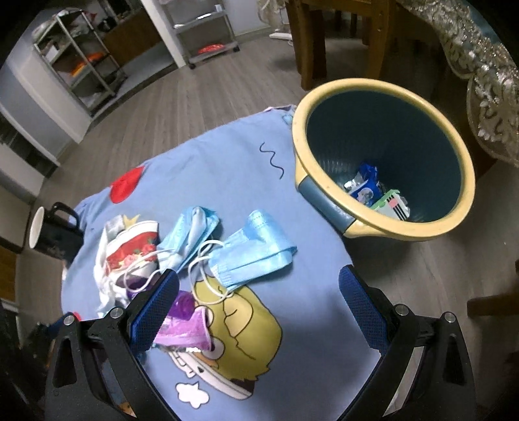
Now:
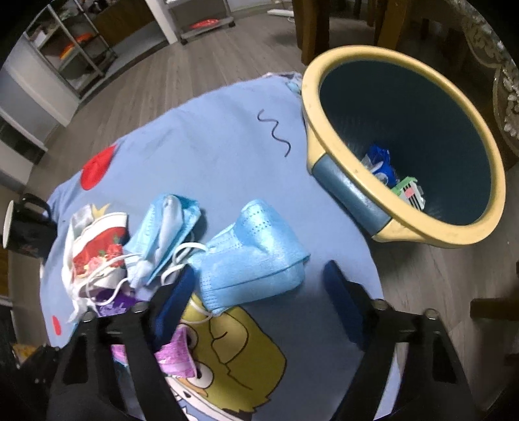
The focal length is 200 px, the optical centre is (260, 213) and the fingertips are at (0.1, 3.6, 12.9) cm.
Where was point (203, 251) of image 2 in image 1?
[221, 246]
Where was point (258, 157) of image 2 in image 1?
[260, 180]
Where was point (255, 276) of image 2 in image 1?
[257, 258]
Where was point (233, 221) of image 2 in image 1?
[242, 226]
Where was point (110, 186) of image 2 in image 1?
[139, 200]
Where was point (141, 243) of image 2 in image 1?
[173, 242]
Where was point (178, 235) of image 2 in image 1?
[202, 235]
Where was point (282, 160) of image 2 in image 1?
[277, 181]
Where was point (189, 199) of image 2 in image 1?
[210, 210]
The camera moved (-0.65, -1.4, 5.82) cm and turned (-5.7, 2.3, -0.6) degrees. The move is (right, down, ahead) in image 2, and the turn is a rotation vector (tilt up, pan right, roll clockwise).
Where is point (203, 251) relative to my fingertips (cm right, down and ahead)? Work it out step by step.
Same point in image 1: (221, 246)
Lens distortion: small
Without the rotation = (221, 246) rotated by (5.7, -2.3, 0.6) degrees = (213, 226)
Parallax in y = 226 - 251 = -25 px
Pixels from centre = 226 - 213 = 13 px
Depth = (focal length × move down - pixels from centre × move ahead) / parallax = (200 × (-1.4) - 13 × 5.82) / (-25) = (-280 - 75.66) / (-25) = -355.66 / (-25) = 14.2 cm
Right of the camera ≈ -4.2 cm
Down from the camera ≈ 2.8 cm
Offset = (right, down, depth) - fingertips = (-4.2, 2.8, 14.2) - (0.1, 3.6, 12.9) = (-4.3, -0.8, 1.3) cm
Is that point where the fingertips would close? maybe
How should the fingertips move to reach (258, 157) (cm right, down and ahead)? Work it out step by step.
Same point in image 1: (260, 180)
Lens distortion: small
Without the rotation = (260, 180) rotated by (5.7, -2.3, 0.6) degrees = (252, 159)
Parallax in x = 252 - 258 = -6 px, too small to triangulate
Estimated depth ≈ 16.3 cm
Right of the camera = (x - centre x) × depth / focal length = (258 - 260) × 16.3 / 200 = -0.2 cm
Down from the camera = (y - centre y) × depth / focal length = (157 - 213) × 16.3 / 200 = -4.6 cm
Offset = (right, down, depth) - fingertips = (-0.2, -4.6, 16.3) - (0.1, 3.6, 12.9) = (-0.3, -8.2, 3.4) cm
Is that point where the fingertips would close? no
